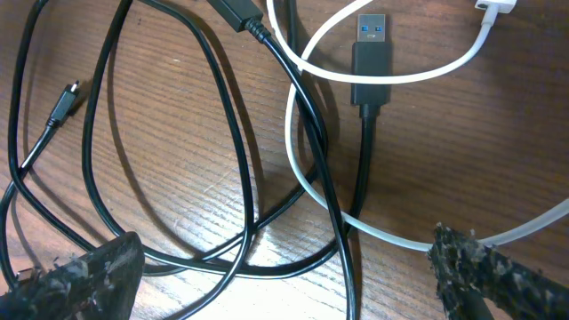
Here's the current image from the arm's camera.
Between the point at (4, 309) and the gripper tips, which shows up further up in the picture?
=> The gripper tips.
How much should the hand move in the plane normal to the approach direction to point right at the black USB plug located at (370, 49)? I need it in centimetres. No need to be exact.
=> 4 centimetres right, 6 centimetres up.
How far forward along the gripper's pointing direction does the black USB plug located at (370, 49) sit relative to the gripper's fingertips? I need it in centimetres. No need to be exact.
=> About 6 centimetres.
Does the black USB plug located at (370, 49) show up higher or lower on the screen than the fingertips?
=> Higher.
